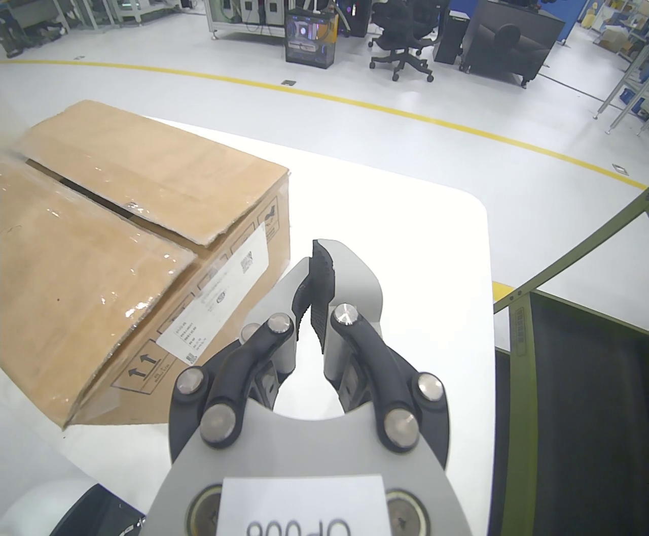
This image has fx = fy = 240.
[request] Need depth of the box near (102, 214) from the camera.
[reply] 19.0 cm
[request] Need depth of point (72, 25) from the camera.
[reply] 320.7 cm
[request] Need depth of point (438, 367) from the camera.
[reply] 28.9 cm
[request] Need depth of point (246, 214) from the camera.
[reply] 20.1 cm
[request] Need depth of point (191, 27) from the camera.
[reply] 319.0 cm
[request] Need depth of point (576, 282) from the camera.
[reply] 115.3 cm
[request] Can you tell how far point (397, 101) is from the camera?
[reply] 208.7 cm
